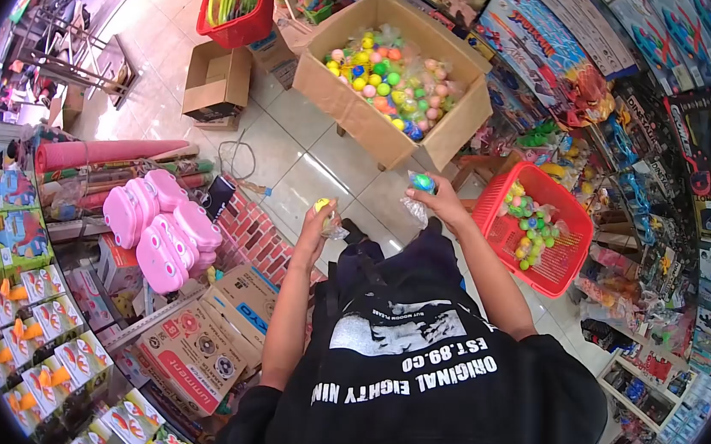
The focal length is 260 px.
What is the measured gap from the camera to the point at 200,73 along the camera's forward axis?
1.19m

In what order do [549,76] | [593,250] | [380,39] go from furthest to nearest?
[593,250] > [380,39] > [549,76]

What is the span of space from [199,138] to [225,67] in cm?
50.3

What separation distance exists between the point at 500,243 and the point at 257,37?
4.081 ft

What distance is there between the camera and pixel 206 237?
2.977ft

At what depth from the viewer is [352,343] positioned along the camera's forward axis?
30.5 centimetres

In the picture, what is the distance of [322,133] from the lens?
1.48m

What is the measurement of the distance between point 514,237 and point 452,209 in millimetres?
496

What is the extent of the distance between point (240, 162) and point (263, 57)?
27.14 inches

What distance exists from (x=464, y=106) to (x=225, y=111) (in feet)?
4.03

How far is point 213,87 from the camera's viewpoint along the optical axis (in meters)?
1.08

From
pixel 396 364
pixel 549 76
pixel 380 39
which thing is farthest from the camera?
pixel 380 39

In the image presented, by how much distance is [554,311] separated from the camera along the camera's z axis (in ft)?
4.91

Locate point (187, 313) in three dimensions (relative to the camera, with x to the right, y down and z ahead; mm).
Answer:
(-536, 298, 677)

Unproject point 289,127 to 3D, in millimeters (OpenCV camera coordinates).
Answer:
(-396, -563, 1472)

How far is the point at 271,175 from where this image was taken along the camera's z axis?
1.51 meters

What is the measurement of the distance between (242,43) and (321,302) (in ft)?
3.44

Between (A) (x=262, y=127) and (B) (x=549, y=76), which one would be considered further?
(A) (x=262, y=127)

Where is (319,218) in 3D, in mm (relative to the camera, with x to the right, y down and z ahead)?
(-76, -8, 555)

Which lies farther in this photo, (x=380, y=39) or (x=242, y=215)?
(x=242, y=215)

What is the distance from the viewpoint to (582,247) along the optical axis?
61.1 centimetres

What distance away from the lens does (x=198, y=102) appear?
1083 mm

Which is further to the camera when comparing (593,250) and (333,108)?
(593,250)
